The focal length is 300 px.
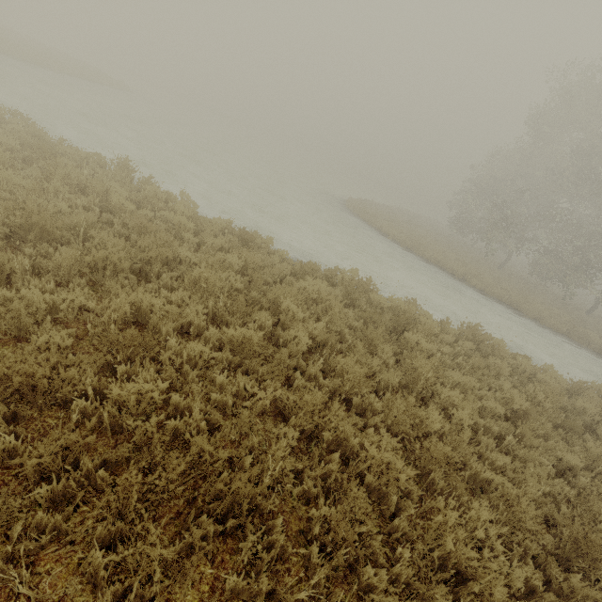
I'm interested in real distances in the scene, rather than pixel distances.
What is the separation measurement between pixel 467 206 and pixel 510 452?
2772cm

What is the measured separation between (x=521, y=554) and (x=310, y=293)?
541cm

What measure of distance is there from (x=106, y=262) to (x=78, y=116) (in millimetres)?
16946

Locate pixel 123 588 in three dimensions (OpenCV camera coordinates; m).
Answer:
(-1.30, 2.11, 2.21)

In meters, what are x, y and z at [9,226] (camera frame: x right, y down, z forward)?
(-4.73, -1.22, 4.89)

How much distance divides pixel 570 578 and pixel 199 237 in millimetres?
8749

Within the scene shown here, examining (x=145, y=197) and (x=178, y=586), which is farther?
(x=145, y=197)

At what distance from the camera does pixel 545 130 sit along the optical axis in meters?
22.9

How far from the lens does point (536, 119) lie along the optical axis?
2334cm

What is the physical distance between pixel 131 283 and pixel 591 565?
25.1ft

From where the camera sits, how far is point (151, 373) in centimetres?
351

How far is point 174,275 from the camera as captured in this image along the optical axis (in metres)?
5.93

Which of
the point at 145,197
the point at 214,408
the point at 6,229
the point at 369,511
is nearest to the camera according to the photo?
the point at 369,511

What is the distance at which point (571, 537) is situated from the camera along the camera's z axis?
3.94 meters

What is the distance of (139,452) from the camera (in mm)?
3213

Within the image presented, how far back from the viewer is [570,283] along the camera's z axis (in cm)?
2256

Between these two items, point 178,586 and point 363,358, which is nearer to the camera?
point 178,586

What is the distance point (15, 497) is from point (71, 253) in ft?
11.3

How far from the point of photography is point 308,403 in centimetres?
416

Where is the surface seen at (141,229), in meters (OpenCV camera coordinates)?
(-3.62, -1.63, 6.83)

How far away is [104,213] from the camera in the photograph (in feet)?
22.4

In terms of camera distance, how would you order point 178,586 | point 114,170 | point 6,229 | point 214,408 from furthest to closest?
point 114,170
point 6,229
point 214,408
point 178,586
